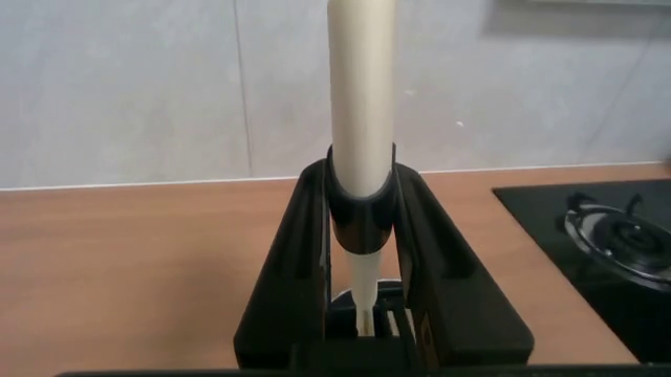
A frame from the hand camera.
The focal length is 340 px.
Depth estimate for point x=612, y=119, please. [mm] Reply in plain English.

Approximately 743 mm.

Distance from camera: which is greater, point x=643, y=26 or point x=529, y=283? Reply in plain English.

Point x=643, y=26 is more distant.

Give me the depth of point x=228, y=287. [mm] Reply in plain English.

465 mm or so.

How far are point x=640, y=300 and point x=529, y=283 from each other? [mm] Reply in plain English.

They're about 137 mm apart.

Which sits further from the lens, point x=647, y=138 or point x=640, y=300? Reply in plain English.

point x=647, y=138

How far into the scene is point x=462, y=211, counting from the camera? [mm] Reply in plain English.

629 mm from the camera.

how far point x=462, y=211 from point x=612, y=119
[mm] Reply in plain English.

Close to 446 mm.

